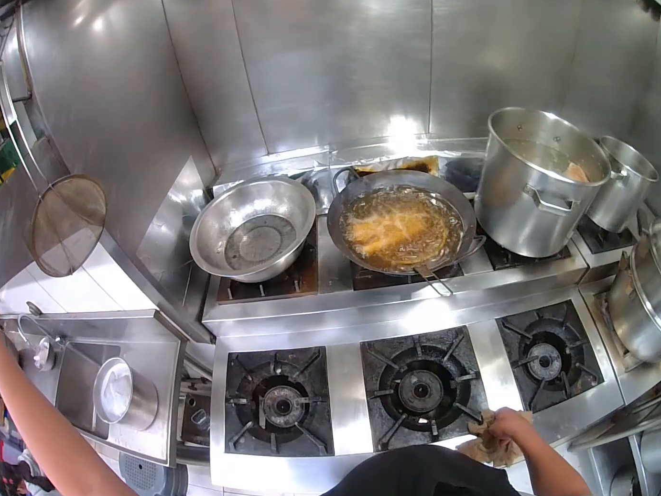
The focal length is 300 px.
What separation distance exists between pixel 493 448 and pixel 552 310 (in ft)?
1.564

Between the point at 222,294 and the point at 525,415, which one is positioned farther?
the point at 222,294

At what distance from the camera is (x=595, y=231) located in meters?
0.740

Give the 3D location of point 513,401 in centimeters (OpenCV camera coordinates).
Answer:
(45.6, 40.2, 57.2)

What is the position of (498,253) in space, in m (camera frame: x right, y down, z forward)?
(0.489, 0.014, 0.762)

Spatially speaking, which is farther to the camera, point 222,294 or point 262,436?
point 222,294

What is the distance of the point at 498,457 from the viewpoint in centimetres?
49.0

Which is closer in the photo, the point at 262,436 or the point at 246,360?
the point at 262,436

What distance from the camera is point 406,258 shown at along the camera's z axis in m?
0.715

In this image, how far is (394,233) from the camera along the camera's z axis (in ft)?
2.541

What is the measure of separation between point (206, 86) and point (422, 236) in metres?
0.904

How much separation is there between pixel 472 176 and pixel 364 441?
93.4 centimetres

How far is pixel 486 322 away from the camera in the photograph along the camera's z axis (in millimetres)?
743

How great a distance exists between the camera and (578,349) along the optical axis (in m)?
0.640

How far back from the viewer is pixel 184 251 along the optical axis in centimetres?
77.7

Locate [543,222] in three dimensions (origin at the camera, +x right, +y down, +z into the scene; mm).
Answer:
(575, -74, 647)

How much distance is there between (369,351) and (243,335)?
420 mm

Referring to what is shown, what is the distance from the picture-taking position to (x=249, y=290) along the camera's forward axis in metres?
0.811

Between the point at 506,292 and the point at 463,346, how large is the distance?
35.9 cm

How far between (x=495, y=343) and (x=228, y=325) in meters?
0.830

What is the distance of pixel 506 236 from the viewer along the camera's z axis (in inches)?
28.54
